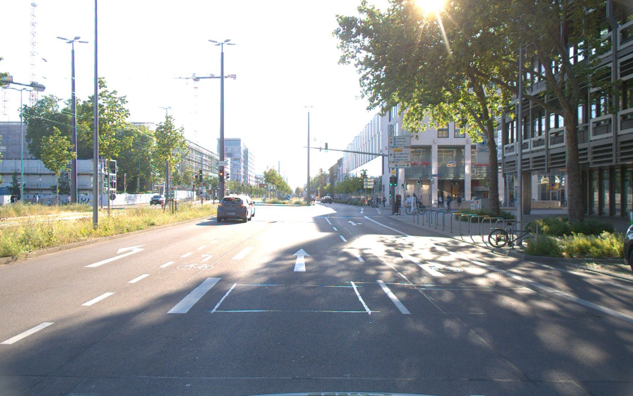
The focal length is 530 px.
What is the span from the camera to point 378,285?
379 inches

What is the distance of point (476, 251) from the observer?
17.3 metres

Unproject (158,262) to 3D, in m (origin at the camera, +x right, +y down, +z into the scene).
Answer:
(-3.73, 1.48, 12.15)

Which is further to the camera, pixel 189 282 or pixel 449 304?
pixel 189 282

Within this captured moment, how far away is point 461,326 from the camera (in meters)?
6.65

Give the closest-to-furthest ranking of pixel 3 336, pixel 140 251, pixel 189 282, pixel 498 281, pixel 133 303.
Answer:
pixel 3 336
pixel 133 303
pixel 189 282
pixel 498 281
pixel 140 251

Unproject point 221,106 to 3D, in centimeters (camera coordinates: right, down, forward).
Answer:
(-898, -752, 4748)

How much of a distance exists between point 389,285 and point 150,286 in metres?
4.21

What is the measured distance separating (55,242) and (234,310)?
8.83 meters

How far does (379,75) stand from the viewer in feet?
80.4

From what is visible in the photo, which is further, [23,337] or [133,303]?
[133,303]

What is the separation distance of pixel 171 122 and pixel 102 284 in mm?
24263

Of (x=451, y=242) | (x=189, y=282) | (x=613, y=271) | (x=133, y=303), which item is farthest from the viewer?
(x=451, y=242)

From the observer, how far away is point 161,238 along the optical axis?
1892cm

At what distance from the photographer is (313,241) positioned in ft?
62.0

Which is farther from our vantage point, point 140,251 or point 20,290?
point 140,251

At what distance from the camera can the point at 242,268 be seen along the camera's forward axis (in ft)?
37.8

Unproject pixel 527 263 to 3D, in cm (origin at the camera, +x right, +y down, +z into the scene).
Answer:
(552, 175, 1424)

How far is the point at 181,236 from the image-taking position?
19.8m

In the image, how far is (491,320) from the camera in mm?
7015

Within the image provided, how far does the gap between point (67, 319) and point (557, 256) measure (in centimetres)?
1299

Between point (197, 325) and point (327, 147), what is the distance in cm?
4156

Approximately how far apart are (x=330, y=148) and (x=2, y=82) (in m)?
37.0
